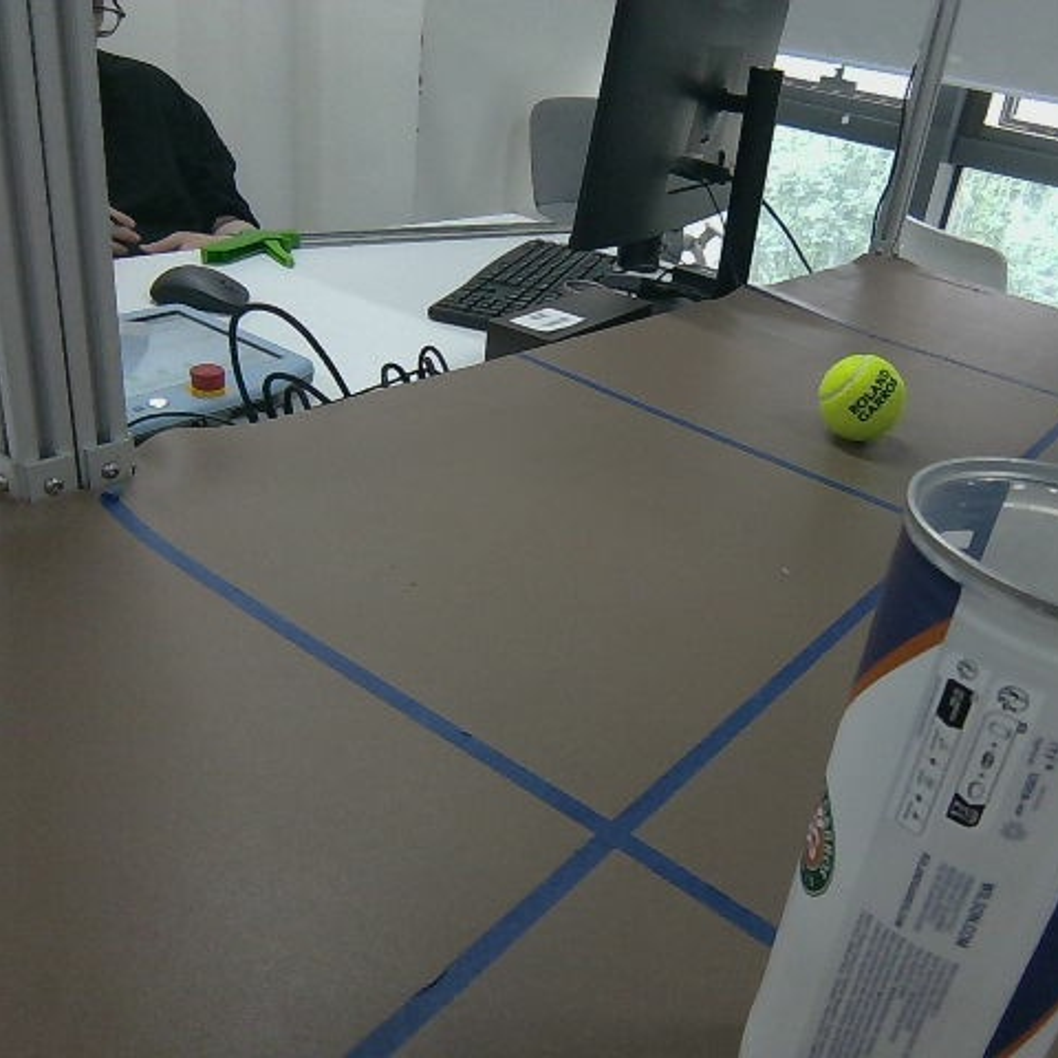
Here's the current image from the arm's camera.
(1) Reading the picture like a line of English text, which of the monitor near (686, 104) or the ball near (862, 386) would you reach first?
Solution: the monitor
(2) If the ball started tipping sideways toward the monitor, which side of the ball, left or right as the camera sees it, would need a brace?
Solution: left
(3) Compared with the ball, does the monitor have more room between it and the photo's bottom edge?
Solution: yes
